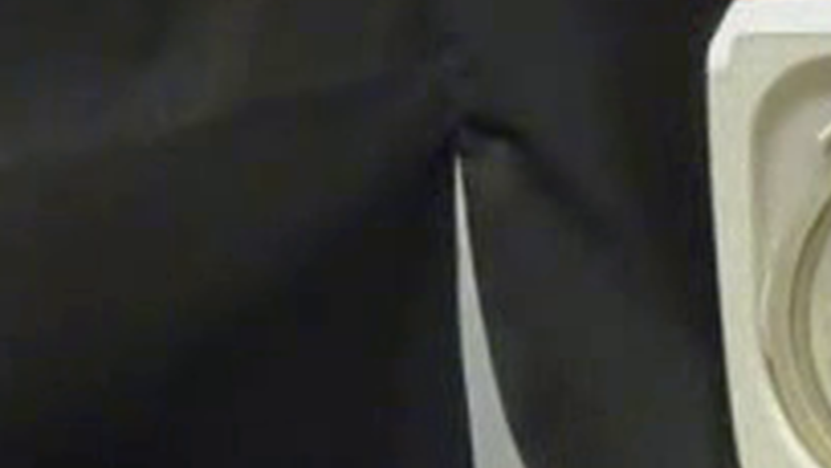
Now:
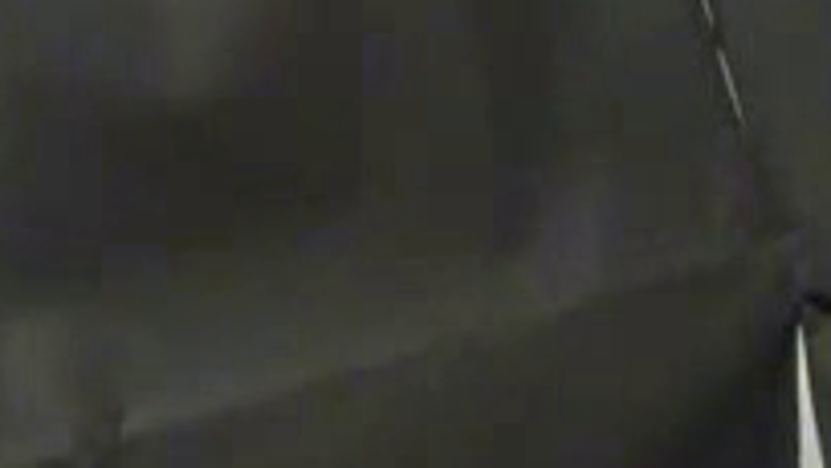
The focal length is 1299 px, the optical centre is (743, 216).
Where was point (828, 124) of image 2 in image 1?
out of view
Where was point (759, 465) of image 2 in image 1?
[409, 294]
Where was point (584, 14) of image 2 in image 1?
out of view
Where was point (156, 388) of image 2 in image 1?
out of view
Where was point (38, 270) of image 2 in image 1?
out of view
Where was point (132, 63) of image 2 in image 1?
out of view
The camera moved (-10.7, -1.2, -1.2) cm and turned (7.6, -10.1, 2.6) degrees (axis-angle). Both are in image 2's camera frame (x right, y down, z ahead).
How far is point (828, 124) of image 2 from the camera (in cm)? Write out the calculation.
Match in image 1: out of view, so can't triangulate
Depth ≈ 117.2 cm
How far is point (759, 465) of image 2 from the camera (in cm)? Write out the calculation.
Match in image 1: (409, 294)
Lens distortion: too large to triangulate
Depth ≈ 116.5 cm
